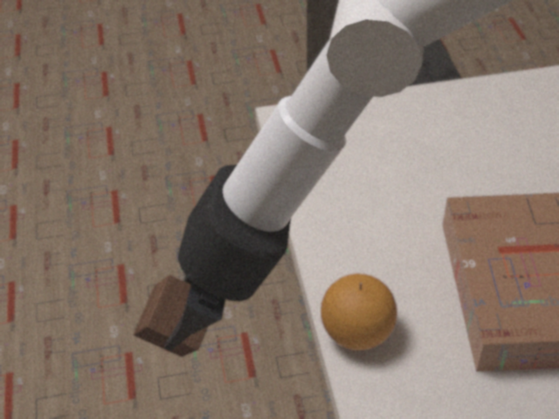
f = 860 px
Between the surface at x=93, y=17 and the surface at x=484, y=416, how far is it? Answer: 224.5 centimeters
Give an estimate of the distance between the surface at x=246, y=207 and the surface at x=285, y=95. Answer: 198.2 centimeters
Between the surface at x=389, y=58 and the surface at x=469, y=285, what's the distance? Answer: 50.7 centimeters
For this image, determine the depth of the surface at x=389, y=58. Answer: 47.1 centimeters
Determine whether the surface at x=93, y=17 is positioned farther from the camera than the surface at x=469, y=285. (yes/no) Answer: yes
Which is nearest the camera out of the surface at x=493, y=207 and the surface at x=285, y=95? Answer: the surface at x=493, y=207
